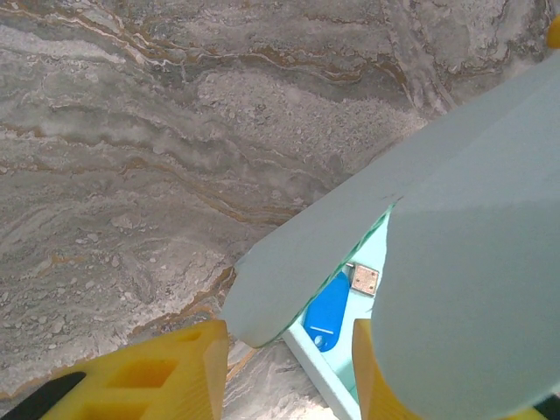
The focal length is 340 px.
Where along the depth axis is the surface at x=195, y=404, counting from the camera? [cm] Looking through the camera, the surface at x=195, y=404 is about 6.5 cm away.
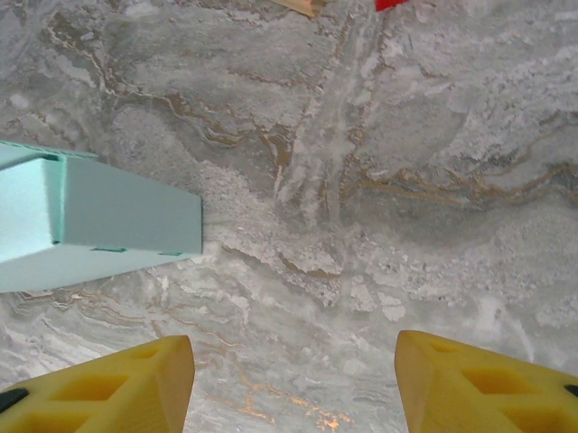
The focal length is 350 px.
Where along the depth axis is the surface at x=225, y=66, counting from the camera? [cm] Looking through the camera, the surface at x=225, y=66 is about 26.1 cm away.
